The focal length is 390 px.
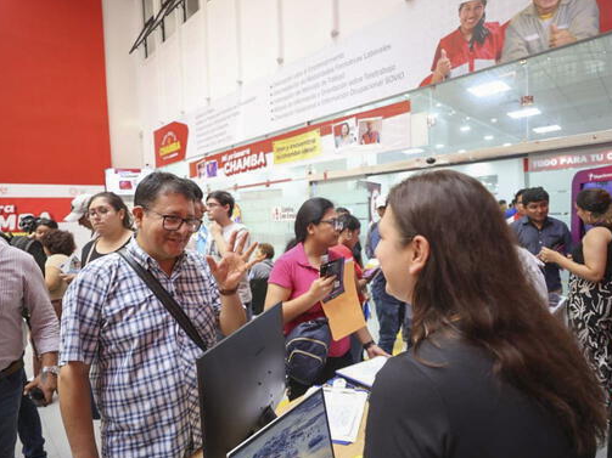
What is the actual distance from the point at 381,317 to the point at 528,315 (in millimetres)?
3353

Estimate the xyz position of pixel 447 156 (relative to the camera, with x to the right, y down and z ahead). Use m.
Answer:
(1.46, -0.75, 4.06)

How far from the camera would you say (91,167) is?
9219 millimetres

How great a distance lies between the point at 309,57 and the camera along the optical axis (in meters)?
5.56

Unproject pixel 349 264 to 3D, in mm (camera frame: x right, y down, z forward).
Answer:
(236, 192, 2102)

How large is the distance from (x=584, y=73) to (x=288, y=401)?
11.4ft

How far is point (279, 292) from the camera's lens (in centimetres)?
200

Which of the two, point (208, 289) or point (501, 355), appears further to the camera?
point (208, 289)

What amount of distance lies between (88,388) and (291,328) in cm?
102

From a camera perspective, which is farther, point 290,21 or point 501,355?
point 290,21

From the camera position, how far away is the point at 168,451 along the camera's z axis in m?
1.21

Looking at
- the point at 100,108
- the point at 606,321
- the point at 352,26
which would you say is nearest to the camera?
the point at 606,321

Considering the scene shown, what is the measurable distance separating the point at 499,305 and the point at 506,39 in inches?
146

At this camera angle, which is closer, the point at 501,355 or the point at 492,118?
the point at 501,355

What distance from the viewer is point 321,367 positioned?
1924 mm

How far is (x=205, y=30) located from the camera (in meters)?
7.67

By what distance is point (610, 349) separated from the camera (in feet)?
9.46

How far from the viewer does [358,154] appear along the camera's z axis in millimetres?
4994

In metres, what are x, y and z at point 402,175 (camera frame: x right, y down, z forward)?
(1.15, -0.64, 4.71)

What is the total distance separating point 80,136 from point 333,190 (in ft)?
22.3

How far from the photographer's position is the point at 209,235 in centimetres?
421

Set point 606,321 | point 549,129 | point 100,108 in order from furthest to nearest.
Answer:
1. point 100,108
2. point 549,129
3. point 606,321

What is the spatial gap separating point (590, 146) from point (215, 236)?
314 cm
